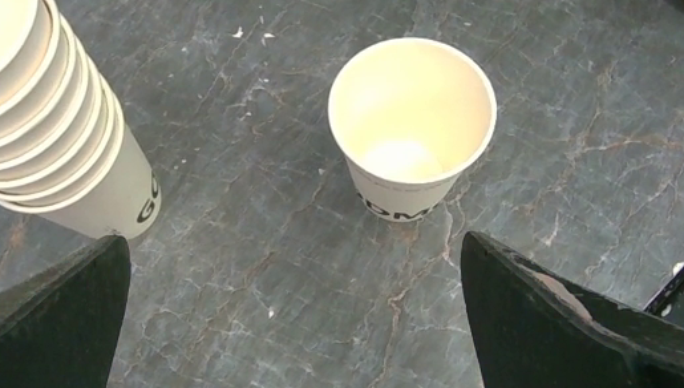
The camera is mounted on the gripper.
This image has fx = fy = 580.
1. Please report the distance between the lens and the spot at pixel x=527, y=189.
16.1 inches.
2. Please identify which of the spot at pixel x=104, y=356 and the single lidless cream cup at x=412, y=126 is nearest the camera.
The spot at pixel x=104, y=356.
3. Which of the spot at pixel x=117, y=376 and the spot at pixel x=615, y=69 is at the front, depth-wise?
The spot at pixel x=117, y=376.
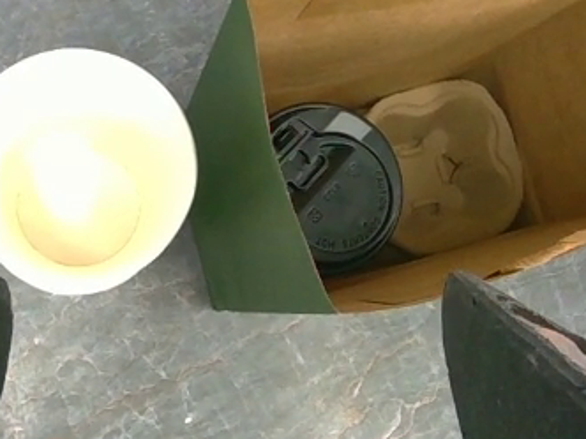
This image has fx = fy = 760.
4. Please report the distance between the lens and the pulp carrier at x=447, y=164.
20.4 inches.
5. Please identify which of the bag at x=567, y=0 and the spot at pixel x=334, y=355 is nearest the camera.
The bag at x=567, y=0.
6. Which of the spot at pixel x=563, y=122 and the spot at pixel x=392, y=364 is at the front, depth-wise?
The spot at pixel x=563, y=122.
